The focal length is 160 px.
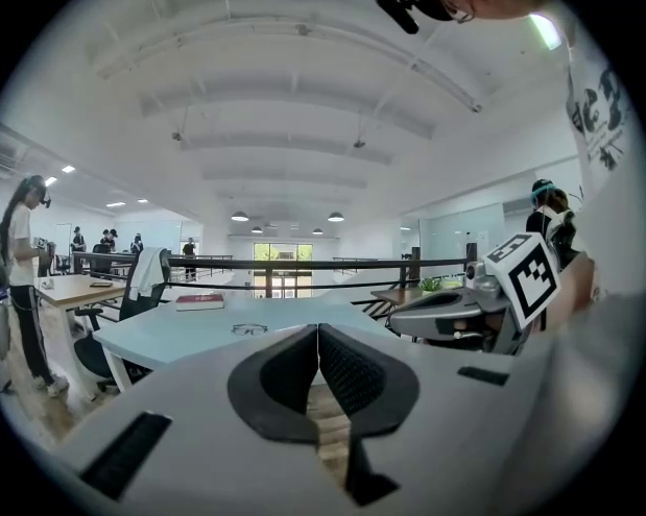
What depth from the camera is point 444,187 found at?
2.738 metres

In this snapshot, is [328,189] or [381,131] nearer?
[381,131]

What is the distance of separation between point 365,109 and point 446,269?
14.494 feet

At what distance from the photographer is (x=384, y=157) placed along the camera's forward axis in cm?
392.6

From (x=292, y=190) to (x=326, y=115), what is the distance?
3.206 metres

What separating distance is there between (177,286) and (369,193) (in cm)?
583.8

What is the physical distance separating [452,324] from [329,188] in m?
5.902

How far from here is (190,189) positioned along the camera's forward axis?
3557 millimetres

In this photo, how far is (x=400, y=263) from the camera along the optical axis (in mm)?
1685

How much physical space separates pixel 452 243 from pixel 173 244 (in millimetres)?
9278

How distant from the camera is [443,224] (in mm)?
4513

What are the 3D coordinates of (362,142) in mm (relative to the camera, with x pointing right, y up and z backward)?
(719, 2051, -2356)

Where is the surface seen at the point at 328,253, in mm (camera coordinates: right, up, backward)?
(232, 186, -6978)

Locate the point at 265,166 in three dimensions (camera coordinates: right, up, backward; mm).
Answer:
(-1726, 2773, -4142)

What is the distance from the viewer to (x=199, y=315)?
2.197 feet

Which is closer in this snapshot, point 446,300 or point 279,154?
point 446,300

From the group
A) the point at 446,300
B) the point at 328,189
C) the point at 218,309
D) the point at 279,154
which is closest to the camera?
the point at 446,300

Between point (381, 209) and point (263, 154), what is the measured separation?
3.982 meters

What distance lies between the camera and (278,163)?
407.2cm

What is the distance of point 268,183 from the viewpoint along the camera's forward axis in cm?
491.1

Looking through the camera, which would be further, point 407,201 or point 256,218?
point 256,218

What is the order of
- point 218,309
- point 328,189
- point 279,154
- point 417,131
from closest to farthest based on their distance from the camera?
1. point 218,309
2. point 417,131
3. point 279,154
4. point 328,189

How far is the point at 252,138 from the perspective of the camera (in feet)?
9.910
